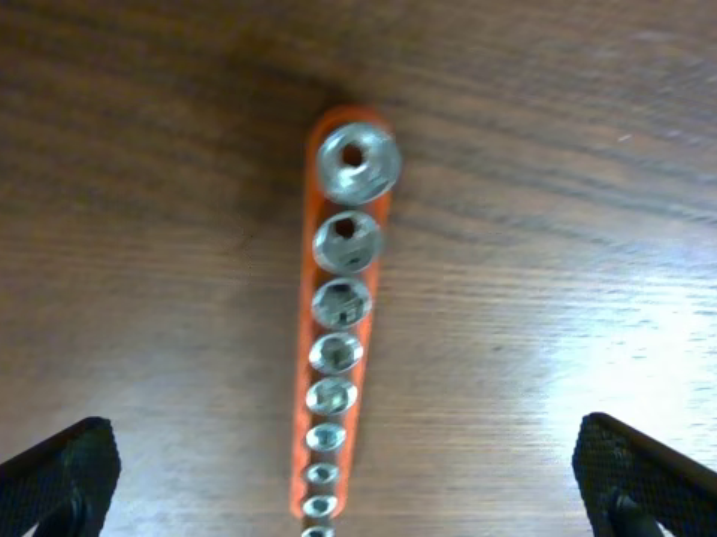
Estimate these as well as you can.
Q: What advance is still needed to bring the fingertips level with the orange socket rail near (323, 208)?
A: 24 mm
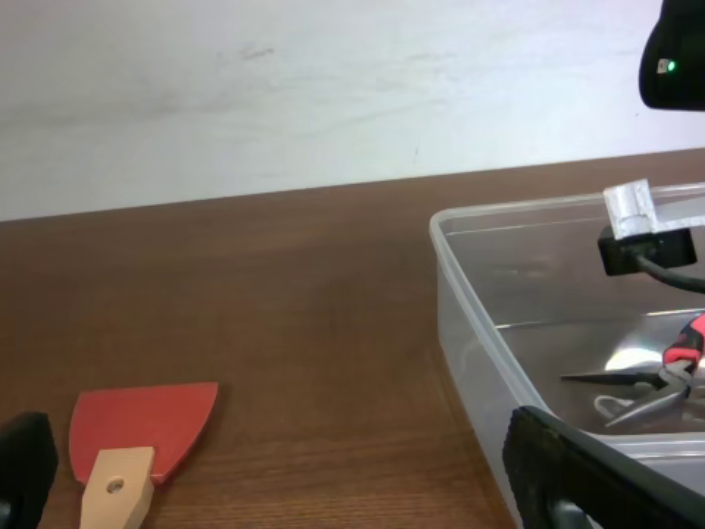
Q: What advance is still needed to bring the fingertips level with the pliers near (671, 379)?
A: 152 mm
